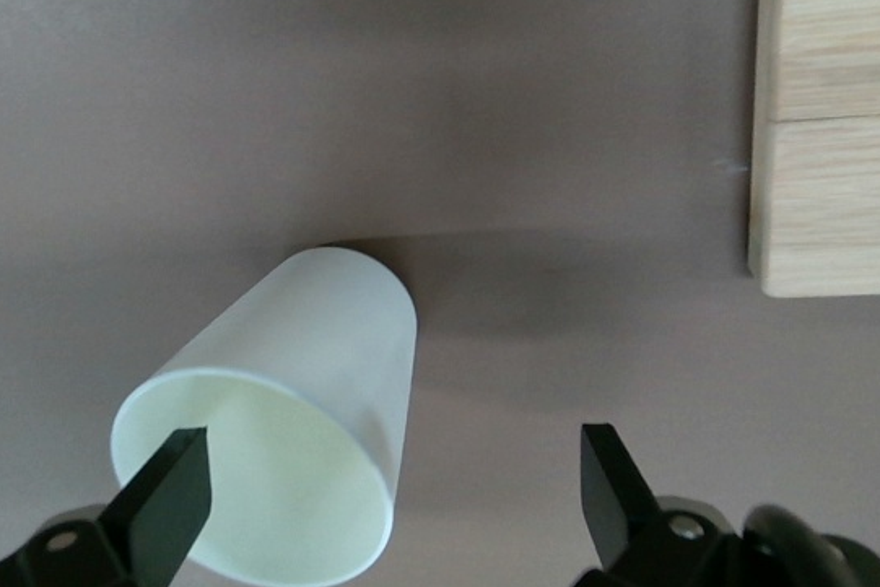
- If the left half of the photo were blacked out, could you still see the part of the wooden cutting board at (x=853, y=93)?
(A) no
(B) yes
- B
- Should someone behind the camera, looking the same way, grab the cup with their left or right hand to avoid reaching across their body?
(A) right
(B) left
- B
